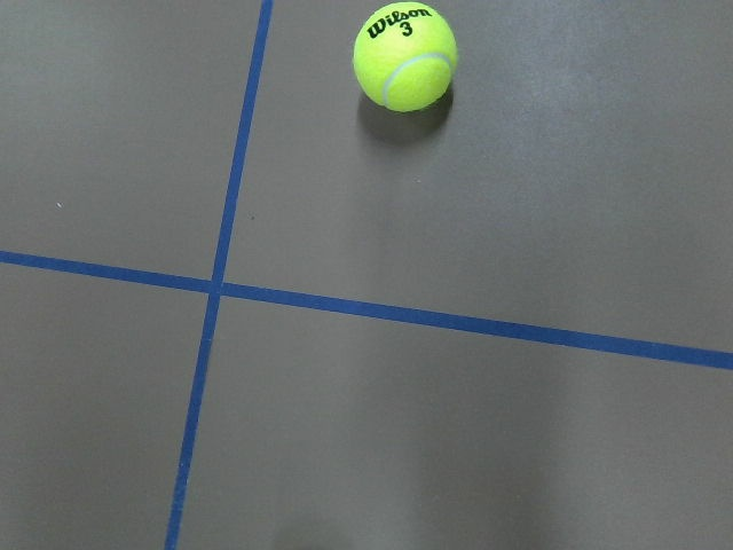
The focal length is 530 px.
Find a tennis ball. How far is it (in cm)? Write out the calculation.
Pixel: (406, 52)
Edge pixels: (356, 37), (451, 73)
Span in pixels = sqrt((451 - 356)**2 + (73 - 37)**2) = 102 px
Actual span ~ 6.6 cm
Distance from the camera = focal length * actual span / span in pixels = 530 * 6.6 / 102 = 34.3 cm
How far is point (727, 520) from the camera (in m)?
0.313
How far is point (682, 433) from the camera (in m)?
0.324
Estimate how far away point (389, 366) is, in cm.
37.1
